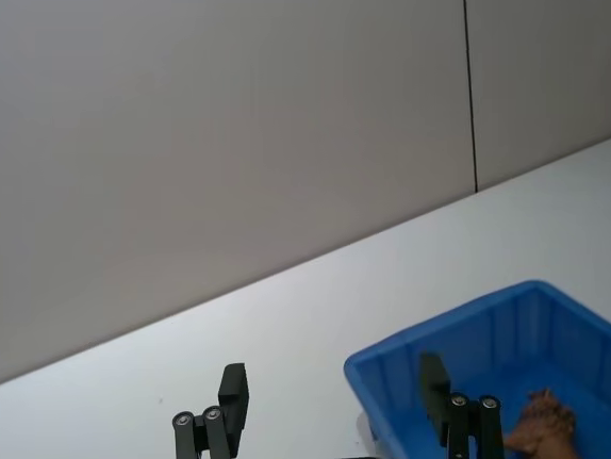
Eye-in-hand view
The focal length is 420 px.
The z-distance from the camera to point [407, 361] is 0.316 metres.
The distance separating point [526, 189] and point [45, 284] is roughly 0.649 metres.
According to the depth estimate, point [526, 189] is 0.613 metres from the camera.
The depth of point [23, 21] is 0.389 metres.
